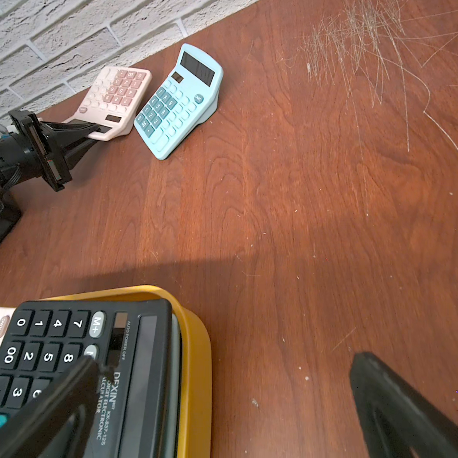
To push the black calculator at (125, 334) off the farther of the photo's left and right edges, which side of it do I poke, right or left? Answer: left
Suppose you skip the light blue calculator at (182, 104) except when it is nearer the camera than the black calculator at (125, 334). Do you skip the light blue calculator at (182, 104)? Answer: yes
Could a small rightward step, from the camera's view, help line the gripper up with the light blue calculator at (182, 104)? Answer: no
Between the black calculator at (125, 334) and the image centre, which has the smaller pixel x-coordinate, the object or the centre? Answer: the object
